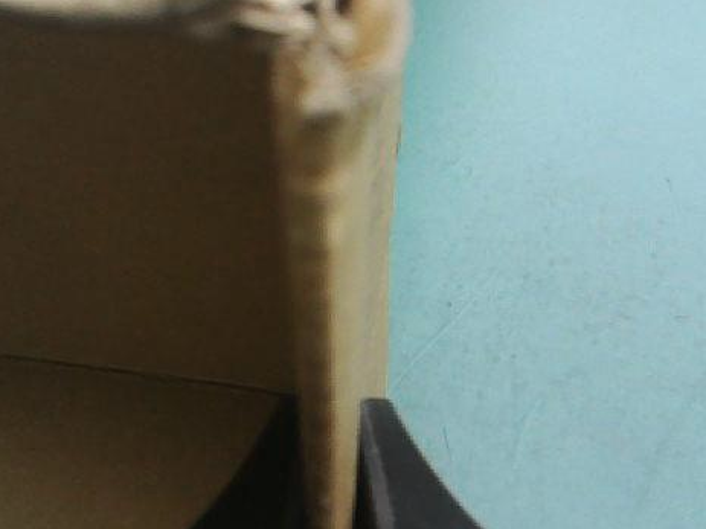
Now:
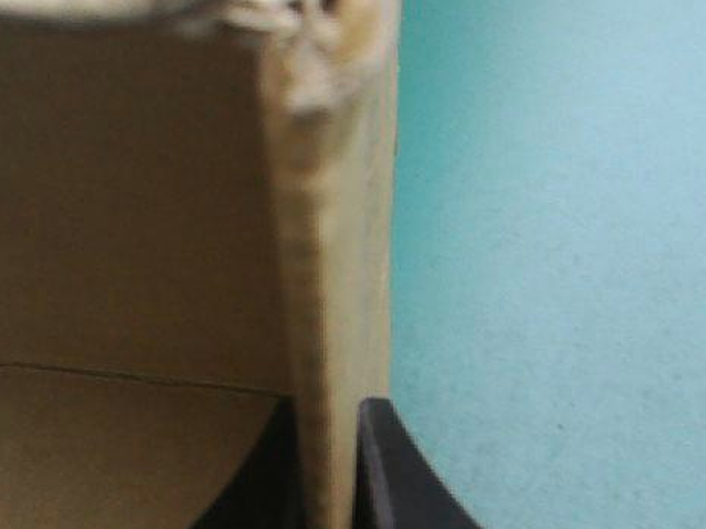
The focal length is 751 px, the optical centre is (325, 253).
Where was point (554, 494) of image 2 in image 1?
[445, 362]
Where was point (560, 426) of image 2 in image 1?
[451, 306]
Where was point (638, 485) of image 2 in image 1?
[518, 353]
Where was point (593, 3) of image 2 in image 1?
out of view
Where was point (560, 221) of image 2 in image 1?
[455, 139]
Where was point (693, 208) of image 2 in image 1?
[570, 129]
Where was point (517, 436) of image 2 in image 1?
[413, 315]
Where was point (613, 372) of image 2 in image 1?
[499, 262]
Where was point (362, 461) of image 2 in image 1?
on the gripper
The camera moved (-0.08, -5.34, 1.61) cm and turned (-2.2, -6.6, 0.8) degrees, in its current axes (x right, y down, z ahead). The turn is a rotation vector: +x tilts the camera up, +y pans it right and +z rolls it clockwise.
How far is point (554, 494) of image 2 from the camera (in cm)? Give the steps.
In image 1: (445, 362)
Lens distortion: small
With the camera's turn undone = (445, 362) rotated by (2.2, 6.6, -0.8) degrees = (536, 333)
Disparity in y = 333 - 494 = -161 px
Pixels from centre = 333 - 253 = 80 px
Depth = (focal length * move down - pixels from centre * move ahead) / disparity = (751 * (-5.34) - 80 * 1.61) / (-161) = (-4010.34 - 128.8) / (-161) = -4139.14 / (-161) = 25.7 cm
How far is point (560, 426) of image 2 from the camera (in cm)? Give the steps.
In image 1: (451, 306)
Lens distortion: small
With the camera's turn undone = (451, 306) rotated by (2.2, 6.6, -0.8) degrees = (542, 276)
Disparity in y = 276 - 426 = -150 px
Pixels from centre = 276 - 253 = 23 px
Depth = (focal length * move down - pixels from centre * move ahead) / disparity = (751 * (-5.34) - 23 * 1.61) / (-150) = (-4010.34 - 37.03) / (-150) = -4047.37 / (-150) = 27.0 cm
